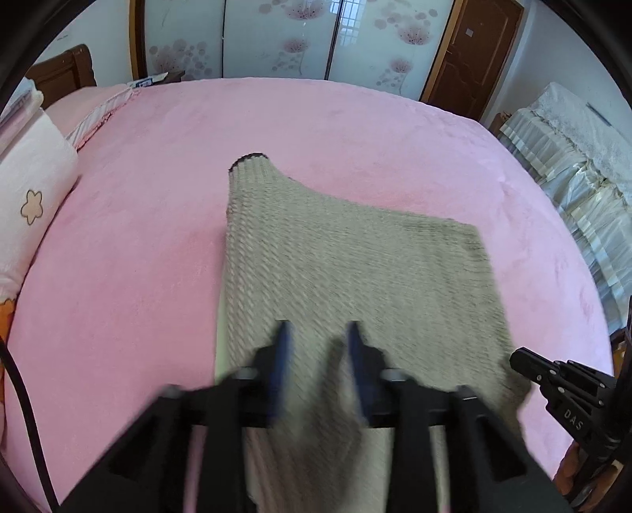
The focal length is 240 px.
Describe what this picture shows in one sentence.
A black gripper is held over a greenish-beige knit item lying on a pink bed, with floral frosted panels and a brown door in the background.
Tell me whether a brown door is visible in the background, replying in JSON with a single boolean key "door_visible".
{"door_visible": true}
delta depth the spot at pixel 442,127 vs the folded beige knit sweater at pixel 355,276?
~51.8 centimetres
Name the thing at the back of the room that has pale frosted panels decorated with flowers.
Sliding panel doors
